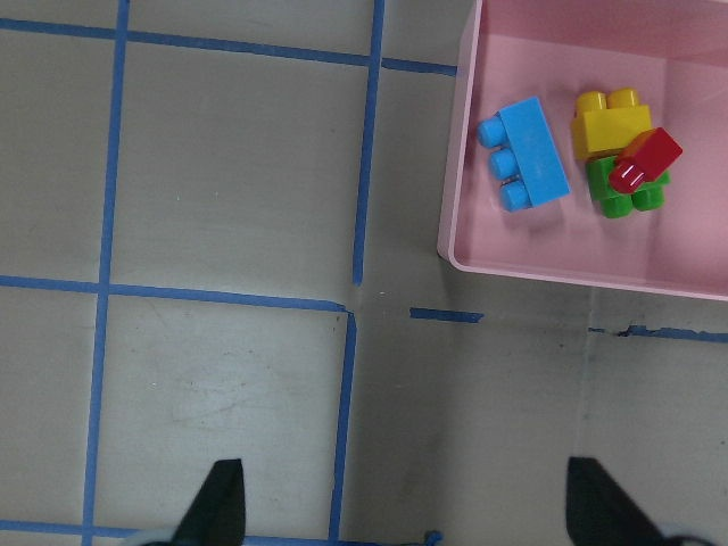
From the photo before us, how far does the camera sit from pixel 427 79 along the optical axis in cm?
51.1

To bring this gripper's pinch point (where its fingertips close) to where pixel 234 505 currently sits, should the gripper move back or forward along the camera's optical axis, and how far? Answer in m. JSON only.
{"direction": "back", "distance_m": 0.024}

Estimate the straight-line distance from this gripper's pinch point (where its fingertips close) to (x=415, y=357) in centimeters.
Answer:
36.5

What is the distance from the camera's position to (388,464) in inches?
20.71

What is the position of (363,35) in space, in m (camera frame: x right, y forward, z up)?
(-0.003, 0.506, 0.230)

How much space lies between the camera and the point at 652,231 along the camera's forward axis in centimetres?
53.0

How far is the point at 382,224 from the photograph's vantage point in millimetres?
515

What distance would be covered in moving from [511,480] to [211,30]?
53.0 cm

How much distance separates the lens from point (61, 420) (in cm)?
50.6

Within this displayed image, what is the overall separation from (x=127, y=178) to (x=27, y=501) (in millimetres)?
327

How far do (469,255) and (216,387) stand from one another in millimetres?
279

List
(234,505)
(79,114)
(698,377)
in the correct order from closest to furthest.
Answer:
1. (234,505)
2. (79,114)
3. (698,377)

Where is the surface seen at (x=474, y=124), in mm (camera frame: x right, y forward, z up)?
(105, 515, 147)

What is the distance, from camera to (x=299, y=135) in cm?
50.7

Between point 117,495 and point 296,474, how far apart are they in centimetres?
17.4

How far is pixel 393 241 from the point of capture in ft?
1.696

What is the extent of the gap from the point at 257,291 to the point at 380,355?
13.5 cm

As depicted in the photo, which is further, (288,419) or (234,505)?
(288,419)

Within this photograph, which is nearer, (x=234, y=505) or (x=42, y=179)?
(x=234, y=505)

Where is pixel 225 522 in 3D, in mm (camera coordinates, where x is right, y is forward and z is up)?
(-34, 127, -60)

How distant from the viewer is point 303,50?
50.3 centimetres

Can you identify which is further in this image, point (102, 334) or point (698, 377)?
point (698, 377)

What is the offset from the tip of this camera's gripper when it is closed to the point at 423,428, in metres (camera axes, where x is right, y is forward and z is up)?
(0.044, 0.366, -0.095)

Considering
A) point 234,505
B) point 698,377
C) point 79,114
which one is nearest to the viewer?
point 234,505

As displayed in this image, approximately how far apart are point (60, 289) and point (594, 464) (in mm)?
506

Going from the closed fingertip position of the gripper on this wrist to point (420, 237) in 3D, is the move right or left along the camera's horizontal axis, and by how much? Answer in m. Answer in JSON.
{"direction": "right", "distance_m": 0.040}

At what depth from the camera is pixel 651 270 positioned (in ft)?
1.744
